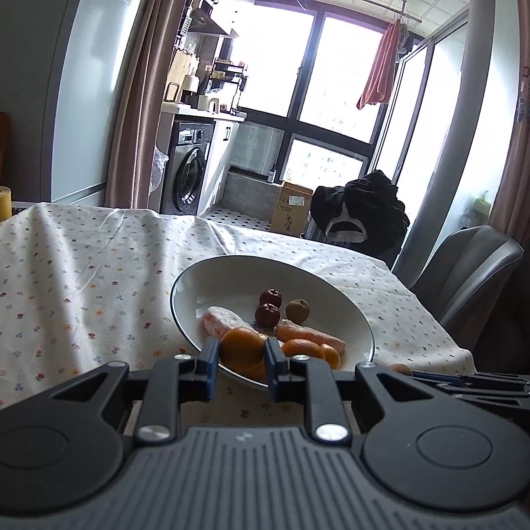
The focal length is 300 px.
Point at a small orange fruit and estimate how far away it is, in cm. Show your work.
Pixel: (241, 346)
Edges: (241, 327), (241, 372)
Apparent size = 372 - 327 = 45 px
True size ≈ 2.2 cm
Depth = focal length * true size / apparent size = 300 * 2.2 / 45 = 14.7 cm
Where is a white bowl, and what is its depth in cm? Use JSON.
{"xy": [231, 282], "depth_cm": 34.4}
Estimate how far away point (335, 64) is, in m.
2.168
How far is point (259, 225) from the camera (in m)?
2.651
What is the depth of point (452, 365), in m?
0.316
